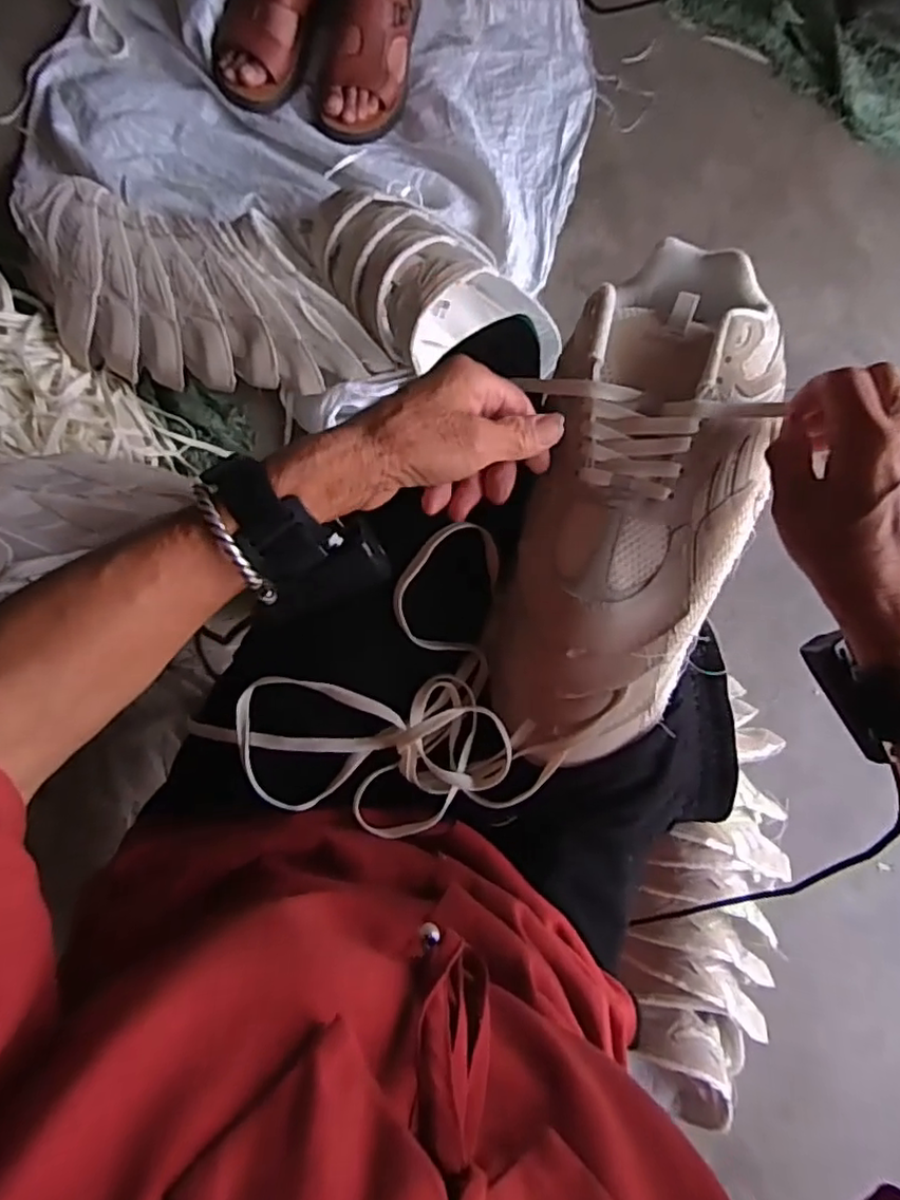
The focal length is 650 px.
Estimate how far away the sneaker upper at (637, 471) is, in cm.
39.5
